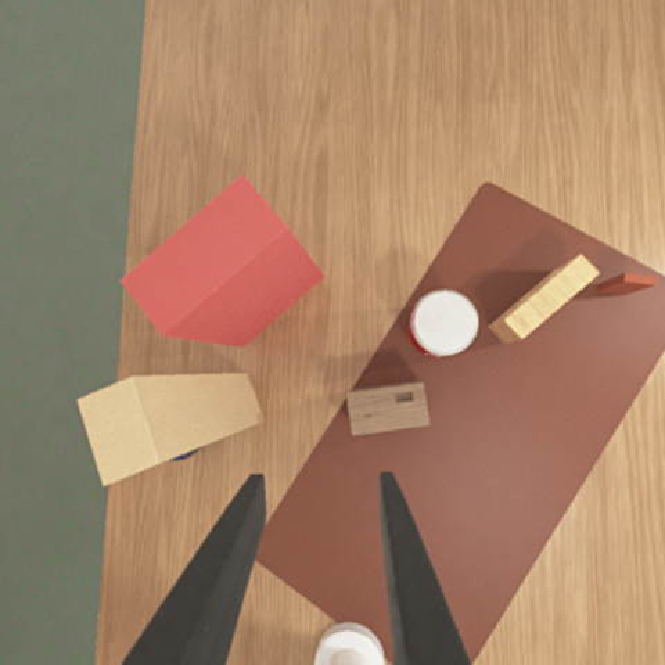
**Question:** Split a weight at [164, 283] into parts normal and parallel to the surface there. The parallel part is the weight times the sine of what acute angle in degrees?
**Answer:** 0

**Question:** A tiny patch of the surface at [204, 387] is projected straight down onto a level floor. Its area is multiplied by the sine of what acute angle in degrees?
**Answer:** 0

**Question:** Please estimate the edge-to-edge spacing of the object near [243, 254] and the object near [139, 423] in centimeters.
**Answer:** 4

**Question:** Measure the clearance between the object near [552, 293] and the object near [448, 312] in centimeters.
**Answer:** 4

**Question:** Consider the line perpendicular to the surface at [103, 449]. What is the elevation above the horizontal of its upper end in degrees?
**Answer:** 90

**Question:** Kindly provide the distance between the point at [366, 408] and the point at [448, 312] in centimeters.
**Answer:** 15

